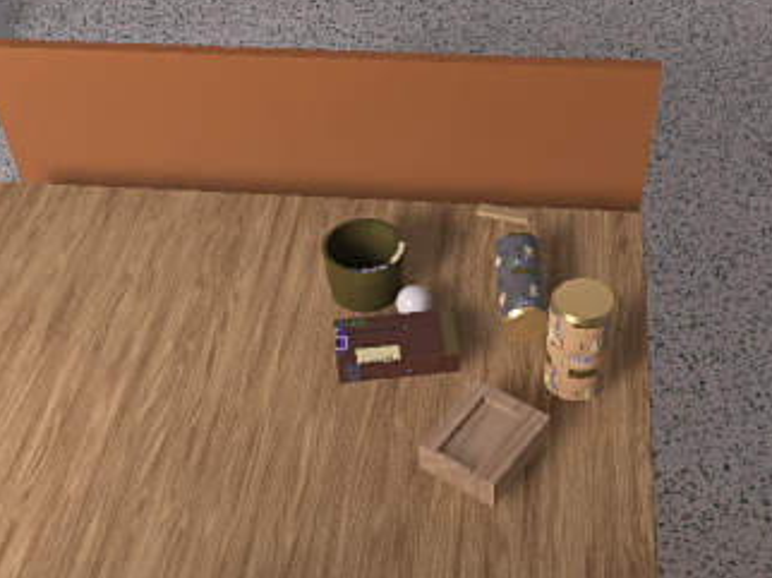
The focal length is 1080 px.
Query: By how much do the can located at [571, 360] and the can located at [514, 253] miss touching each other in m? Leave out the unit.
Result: 0.028
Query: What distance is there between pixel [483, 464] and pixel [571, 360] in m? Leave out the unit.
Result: 0.143
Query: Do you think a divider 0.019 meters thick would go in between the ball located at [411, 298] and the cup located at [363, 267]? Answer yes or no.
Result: no
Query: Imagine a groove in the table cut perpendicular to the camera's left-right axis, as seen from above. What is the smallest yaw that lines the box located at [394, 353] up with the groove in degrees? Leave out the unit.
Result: 88
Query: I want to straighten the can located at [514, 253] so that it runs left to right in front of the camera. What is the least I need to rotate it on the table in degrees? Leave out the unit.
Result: 90
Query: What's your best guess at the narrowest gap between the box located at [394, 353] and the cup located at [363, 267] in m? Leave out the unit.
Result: 0.033
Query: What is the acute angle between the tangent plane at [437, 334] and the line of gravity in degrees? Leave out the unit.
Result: 90
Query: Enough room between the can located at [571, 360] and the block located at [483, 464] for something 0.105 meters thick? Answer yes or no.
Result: no
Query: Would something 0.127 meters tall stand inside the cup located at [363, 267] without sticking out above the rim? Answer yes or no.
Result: no
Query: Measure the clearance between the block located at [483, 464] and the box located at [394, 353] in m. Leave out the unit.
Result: 0.045
